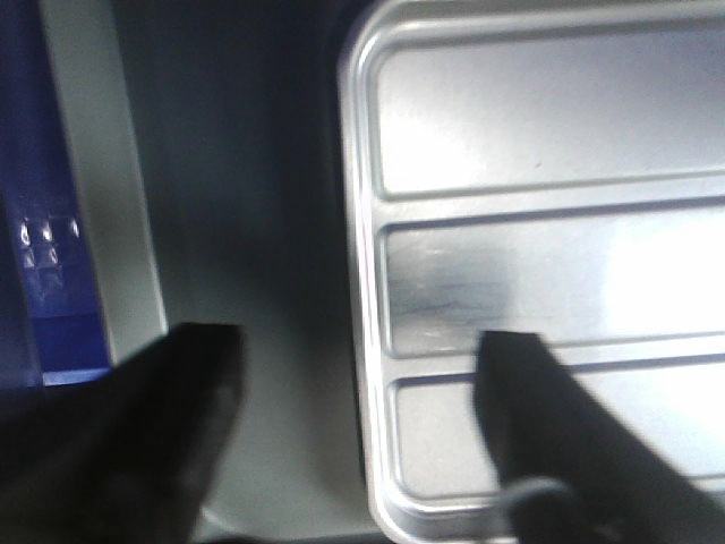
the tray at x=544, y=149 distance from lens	137 millimetres
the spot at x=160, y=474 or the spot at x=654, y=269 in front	The spot at x=160, y=474
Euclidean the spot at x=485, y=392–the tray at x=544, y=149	64 millimetres
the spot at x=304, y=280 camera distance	150 millimetres
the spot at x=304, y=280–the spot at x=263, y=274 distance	11 millimetres
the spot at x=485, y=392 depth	106 millimetres
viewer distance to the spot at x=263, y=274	149 millimetres
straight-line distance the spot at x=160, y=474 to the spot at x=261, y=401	87 millimetres
